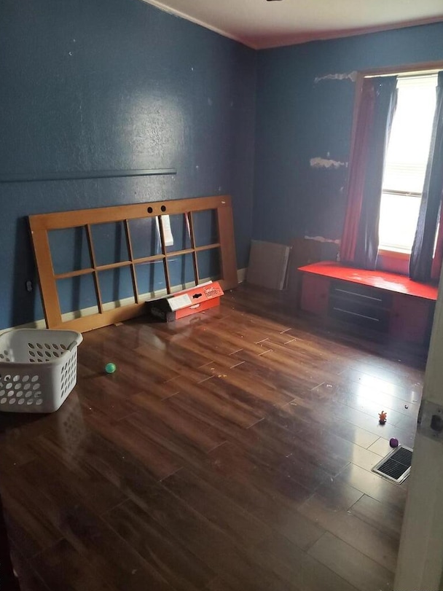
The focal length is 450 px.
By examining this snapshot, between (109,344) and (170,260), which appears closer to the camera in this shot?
(109,344)

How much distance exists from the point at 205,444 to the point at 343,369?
1.21 m

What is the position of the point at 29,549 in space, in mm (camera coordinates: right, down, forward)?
(-671, 889, 1560)

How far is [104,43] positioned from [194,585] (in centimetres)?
334

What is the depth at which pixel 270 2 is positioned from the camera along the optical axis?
10.3 feet

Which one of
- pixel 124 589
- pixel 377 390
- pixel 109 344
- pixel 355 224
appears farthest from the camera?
pixel 355 224

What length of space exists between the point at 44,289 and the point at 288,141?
8.88ft

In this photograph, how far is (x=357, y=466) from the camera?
6.67 feet

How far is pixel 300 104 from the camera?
13.8ft

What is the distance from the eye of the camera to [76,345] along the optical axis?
8.25ft

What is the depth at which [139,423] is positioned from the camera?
2302mm

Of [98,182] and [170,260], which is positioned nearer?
[98,182]

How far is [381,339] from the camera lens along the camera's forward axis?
11.2ft

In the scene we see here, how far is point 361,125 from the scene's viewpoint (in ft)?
12.4

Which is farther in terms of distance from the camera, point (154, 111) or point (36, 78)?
point (154, 111)

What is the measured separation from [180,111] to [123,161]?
741 mm

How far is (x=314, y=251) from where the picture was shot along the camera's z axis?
4.33 metres

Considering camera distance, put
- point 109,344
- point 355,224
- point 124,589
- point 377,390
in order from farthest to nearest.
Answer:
point 355,224, point 109,344, point 377,390, point 124,589

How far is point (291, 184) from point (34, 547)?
3766 millimetres

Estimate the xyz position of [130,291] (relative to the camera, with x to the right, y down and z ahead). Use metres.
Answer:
(-0.77, -0.03, 3.80)

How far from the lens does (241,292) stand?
14.7 feet

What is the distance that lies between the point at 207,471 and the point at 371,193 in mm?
2809

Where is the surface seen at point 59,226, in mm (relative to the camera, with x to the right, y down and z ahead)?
(-1159, -495, 3199)
